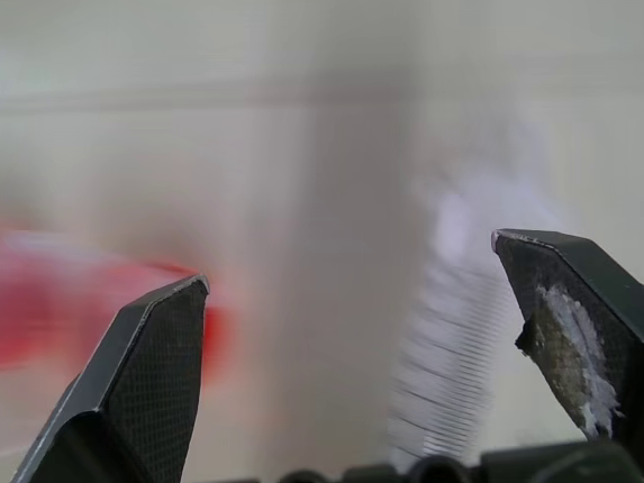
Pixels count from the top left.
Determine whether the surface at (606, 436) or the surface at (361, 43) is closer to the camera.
The surface at (606, 436).
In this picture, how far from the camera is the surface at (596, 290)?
6.7 cm.
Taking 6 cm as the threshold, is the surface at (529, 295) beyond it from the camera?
Yes.
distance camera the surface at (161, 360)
7.4 cm.
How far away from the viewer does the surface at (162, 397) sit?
7.2 cm.
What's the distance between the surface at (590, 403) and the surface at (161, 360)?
6.9 cm.
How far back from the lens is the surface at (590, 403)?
6.9 cm.
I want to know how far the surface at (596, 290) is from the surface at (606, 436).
2.2 cm.
